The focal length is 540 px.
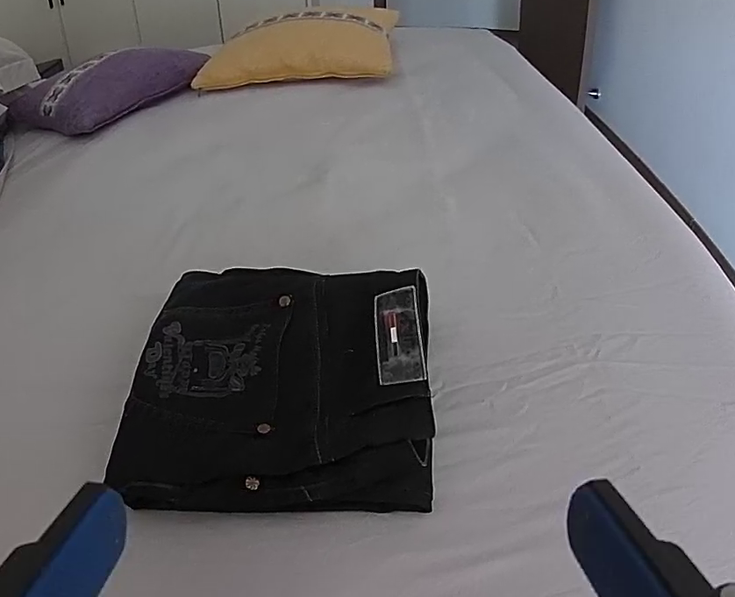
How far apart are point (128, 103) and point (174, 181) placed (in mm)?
361

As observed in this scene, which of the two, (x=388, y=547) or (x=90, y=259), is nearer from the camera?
(x=388, y=547)

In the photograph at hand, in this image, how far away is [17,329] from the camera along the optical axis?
48.7 cm

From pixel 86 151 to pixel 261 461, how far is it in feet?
2.422

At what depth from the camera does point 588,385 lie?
40.0 cm

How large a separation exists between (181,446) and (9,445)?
178 millimetres

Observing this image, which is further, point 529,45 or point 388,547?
point 529,45

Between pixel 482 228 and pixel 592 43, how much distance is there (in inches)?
72.06

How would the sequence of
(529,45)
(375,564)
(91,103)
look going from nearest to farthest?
(375,564), (91,103), (529,45)

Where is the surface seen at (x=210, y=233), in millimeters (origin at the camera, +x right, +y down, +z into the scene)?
(-179, -75, 596)

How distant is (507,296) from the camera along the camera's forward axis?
488 millimetres

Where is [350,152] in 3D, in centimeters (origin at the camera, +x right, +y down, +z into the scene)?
(-2.3, -20.5, 73.8)

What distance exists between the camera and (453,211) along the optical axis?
1.993ft

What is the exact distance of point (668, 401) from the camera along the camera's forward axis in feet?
1.244

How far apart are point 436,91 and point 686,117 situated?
108.4cm

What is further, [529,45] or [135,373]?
[529,45]

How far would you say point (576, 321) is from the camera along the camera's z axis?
458mm

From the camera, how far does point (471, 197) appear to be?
63.2 cm

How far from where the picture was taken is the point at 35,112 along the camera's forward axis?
915 millimetres

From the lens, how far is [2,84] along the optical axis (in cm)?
84.2

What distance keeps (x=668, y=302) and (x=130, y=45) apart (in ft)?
7.736

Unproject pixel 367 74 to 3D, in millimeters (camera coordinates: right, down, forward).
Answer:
(2, -428, 968)

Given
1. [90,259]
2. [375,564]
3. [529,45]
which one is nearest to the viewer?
[375,564]
